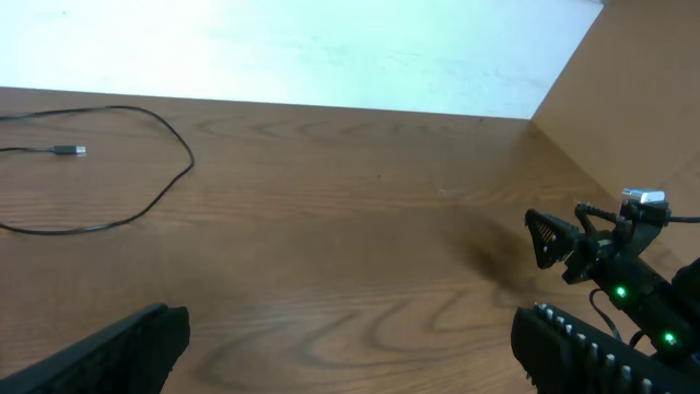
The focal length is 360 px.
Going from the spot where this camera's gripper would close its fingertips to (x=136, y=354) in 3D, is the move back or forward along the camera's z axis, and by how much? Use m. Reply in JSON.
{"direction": "back", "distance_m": 0.017}

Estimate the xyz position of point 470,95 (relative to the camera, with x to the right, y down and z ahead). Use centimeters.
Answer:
(33.3, -28.9, 100.0)

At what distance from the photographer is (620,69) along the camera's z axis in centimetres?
90.2

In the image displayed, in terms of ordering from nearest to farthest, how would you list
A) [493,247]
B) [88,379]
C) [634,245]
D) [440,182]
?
[88,379] → [634,245] → [493,247] → [440,182]

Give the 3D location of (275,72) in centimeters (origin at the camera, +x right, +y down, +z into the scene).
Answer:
(-16.9, -27.2, 77.1)

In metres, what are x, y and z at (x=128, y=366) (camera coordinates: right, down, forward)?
(-0.049, 0.037, 0.077)

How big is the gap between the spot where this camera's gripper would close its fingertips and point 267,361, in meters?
0.38

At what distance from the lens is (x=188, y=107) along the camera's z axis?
0.72 m

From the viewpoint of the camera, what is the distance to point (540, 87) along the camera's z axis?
1.06 meters

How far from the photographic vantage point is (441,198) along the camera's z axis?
2.408ft

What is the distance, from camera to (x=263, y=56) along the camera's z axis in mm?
737

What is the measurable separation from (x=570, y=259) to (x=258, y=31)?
664mm

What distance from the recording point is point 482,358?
501 millimetres

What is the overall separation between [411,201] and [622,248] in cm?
35.4

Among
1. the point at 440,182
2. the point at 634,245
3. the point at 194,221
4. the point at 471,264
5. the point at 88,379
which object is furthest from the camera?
the point at 440,182

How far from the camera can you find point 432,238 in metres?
0.65

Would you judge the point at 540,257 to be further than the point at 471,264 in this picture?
No

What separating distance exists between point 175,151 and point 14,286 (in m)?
0.30

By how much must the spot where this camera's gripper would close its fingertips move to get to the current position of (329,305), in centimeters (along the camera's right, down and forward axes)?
(-3.1, 11.7, 40.1)

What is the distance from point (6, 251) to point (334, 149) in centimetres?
53.2

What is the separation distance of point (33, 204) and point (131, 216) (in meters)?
0.12

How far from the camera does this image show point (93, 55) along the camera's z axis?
2.096 feet

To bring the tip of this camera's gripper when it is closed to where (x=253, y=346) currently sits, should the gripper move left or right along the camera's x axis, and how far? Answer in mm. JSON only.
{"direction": "left", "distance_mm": 120}

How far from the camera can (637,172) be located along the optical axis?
0.88m

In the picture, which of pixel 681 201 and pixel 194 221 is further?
pixel 681 201

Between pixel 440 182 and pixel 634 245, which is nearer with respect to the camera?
pixel 634 245

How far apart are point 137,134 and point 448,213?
0.60 meters
